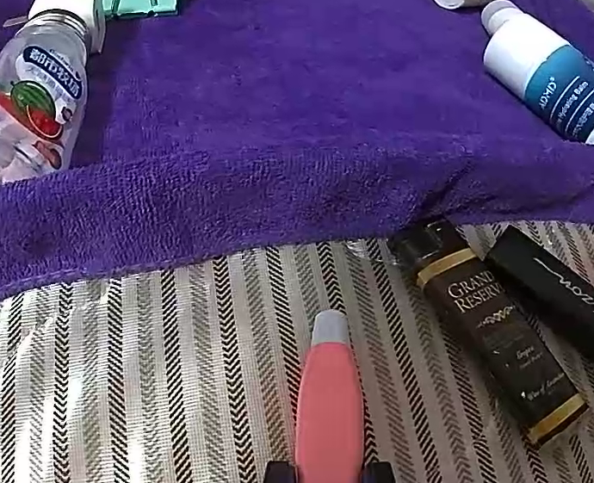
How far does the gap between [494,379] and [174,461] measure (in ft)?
0.30

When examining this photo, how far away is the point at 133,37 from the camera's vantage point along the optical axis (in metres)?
0.22

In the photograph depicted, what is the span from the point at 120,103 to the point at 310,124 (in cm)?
7.3

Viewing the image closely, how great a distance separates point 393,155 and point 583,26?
0.20 metres

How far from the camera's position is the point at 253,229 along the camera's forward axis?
153 mm

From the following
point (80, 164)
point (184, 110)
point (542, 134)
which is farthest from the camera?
point (542, 134)

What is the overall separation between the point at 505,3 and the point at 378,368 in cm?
21.6

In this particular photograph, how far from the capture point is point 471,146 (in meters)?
0.14

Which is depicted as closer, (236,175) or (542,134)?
(236,175)

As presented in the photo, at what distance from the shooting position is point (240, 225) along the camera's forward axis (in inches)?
5.92

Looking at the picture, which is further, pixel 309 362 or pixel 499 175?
pixel 499 175

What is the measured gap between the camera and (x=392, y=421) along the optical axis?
132mm

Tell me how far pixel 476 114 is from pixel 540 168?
0.216 ft

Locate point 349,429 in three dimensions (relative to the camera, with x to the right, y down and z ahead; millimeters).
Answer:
(12, 44, 117)

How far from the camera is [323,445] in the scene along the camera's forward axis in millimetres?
114

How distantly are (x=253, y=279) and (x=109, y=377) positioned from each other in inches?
1.99

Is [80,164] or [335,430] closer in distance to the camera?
[335,430]

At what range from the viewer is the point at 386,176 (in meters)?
0.14

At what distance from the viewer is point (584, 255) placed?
7.03 inches

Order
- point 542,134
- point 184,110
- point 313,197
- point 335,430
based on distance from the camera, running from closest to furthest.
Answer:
1. point 335,430
2. point 313,197
3. point 184,110
4. point 542,134

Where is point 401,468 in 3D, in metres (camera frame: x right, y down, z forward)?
(0.027, 0.058, 0.124)

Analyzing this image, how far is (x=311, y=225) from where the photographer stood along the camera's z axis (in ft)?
0.51

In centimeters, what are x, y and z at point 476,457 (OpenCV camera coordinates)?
(4.9, 5.7, 12.8)
